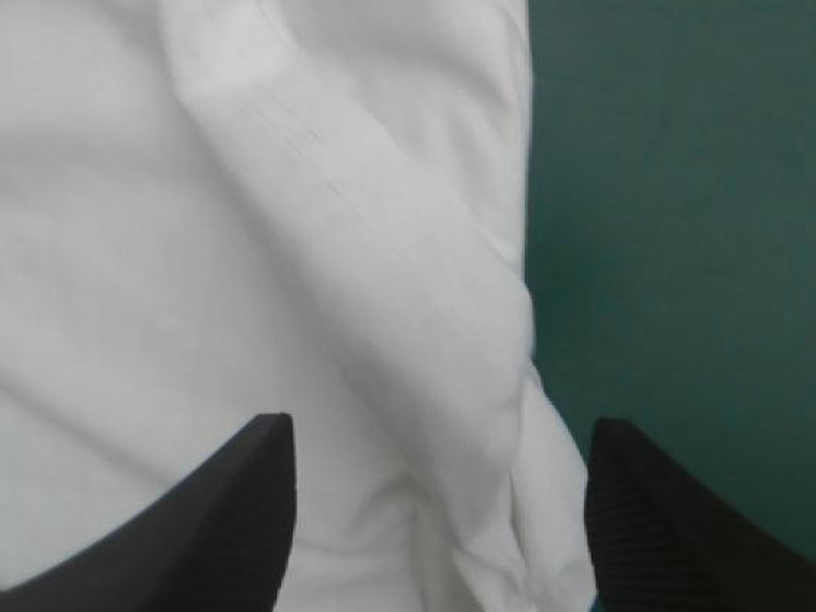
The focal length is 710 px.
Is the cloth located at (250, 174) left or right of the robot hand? Left
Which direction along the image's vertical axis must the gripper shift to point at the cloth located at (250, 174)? Up
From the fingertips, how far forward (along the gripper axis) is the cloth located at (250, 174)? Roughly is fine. 10 centimeters
